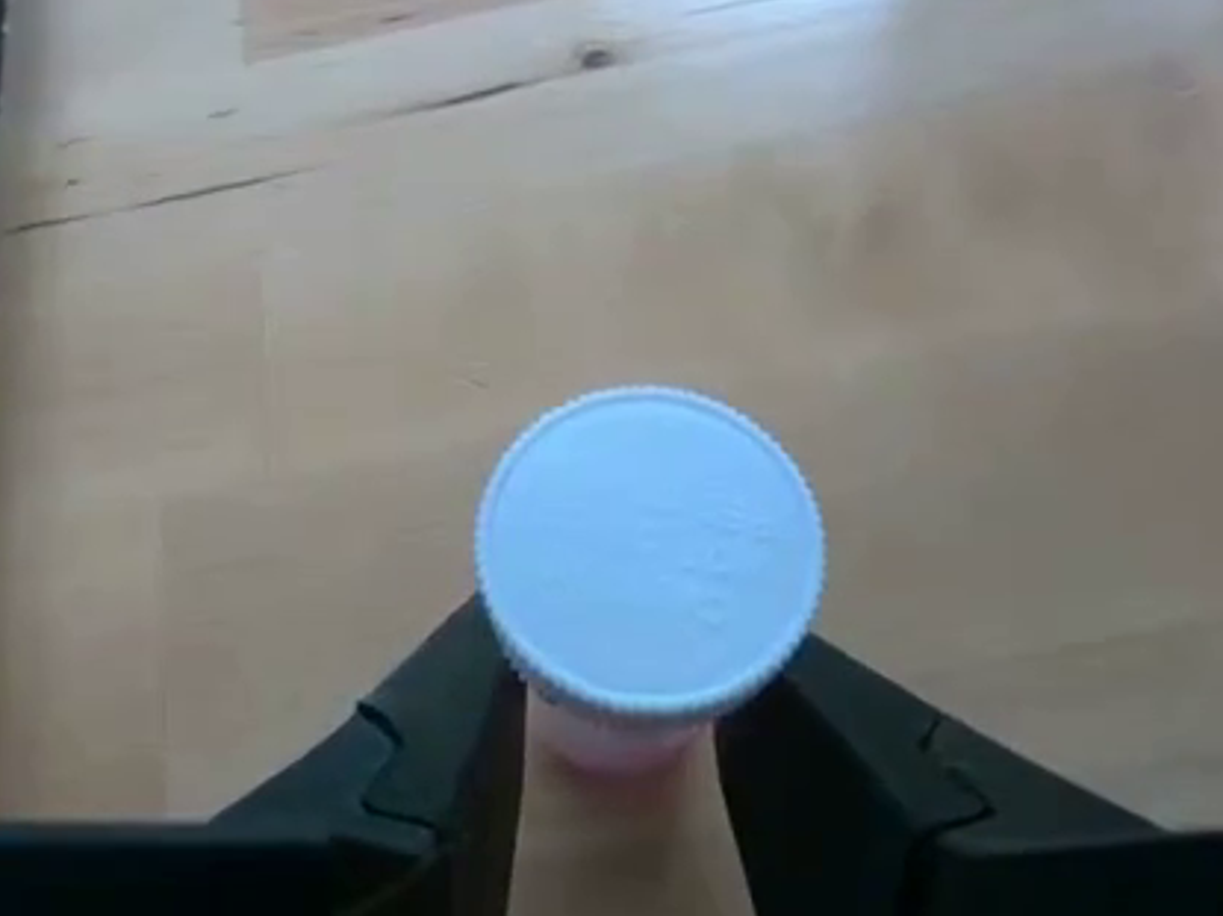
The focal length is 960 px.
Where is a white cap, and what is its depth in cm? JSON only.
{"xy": [646, 525], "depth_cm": 7.2}
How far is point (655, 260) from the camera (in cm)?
15.4
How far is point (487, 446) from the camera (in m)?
0.145
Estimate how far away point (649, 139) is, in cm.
16.3
